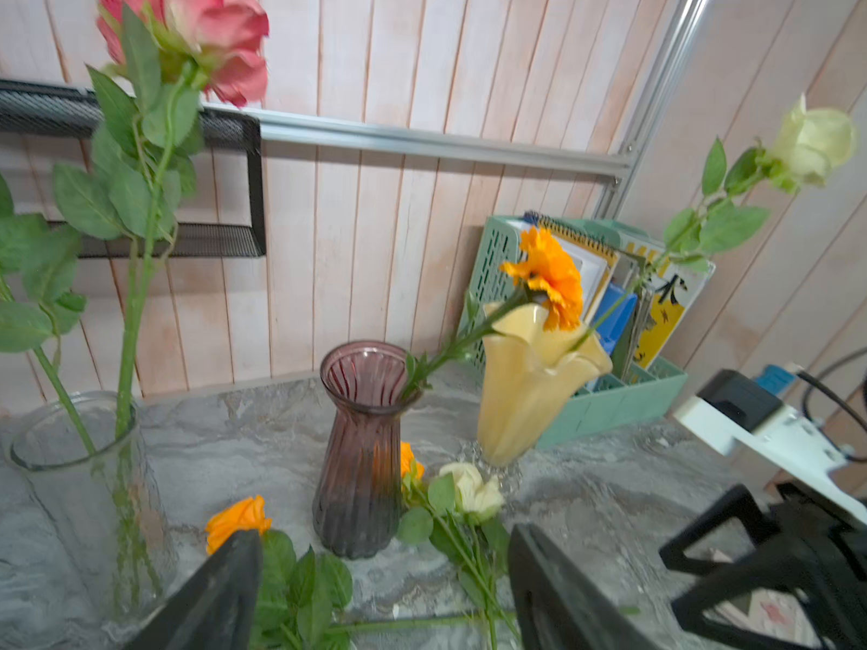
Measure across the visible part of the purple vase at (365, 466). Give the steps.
Real size ≈ 22.0 cm
Edges: (361, 557), (372, 341)
Size in pixels = √((372 − 361)² + (557 − 341)²) = 216 px
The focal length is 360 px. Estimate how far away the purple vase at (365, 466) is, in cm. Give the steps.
Distance from the camera = focal length × real size ÷ size in pixels = 360 × 22.0 ÷ 216 = 36.7 cm
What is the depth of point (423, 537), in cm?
41.1
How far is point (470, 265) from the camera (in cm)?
73.6
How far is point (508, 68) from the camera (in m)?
0.574
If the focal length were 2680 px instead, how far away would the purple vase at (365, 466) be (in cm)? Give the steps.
Distance from the camera = focal length × real size ÷ size in pixels = 2680 × 22.0 ÷ 216 = 273.0 cm
